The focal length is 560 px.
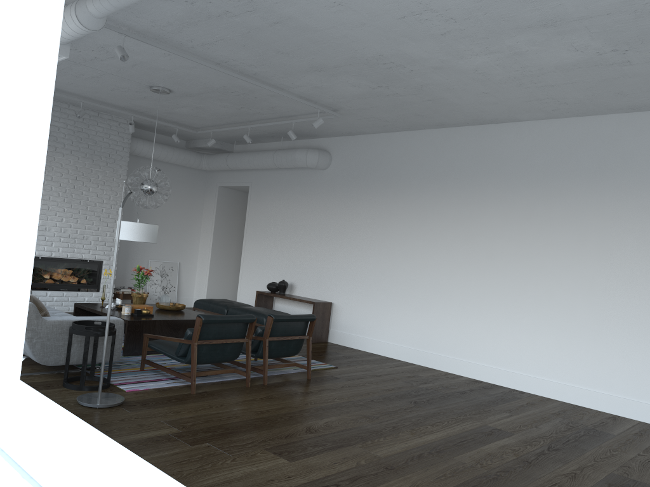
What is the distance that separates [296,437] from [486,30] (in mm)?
3423

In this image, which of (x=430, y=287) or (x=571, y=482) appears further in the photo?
(x=430, y=287)

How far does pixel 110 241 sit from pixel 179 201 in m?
1.89

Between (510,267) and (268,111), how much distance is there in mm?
3810

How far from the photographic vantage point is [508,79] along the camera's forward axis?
5454 mm

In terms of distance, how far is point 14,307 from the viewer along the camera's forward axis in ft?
8.75

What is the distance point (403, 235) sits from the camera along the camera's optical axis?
26.0 feet

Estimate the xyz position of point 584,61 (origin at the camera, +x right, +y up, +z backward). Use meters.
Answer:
(2.22, 1.55, -4.81)

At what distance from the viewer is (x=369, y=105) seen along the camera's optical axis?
22.7 ft

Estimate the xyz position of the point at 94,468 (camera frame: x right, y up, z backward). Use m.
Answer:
(-0.74, -0.72, -1.80)

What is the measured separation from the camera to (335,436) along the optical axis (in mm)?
4211

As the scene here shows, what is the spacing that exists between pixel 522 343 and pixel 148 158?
7.20 meters

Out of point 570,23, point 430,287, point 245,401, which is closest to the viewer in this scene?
point 570,23

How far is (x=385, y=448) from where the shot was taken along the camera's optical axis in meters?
4.08

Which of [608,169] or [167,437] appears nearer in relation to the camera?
[167,437]

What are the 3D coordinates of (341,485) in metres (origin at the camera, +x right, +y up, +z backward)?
(0.10, -1.43, -3.33)

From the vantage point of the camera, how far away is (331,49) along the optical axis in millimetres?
5174

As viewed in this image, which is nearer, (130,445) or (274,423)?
(130,445)

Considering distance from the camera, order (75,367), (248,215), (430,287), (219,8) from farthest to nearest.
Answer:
1. (248,215)
2. (430,287)
3. (75,367)
4. (219,8)

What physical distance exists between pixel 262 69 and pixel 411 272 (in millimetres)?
3440

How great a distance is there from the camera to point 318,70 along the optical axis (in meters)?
5.81

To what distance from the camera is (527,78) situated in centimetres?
538

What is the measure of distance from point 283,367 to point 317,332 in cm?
246
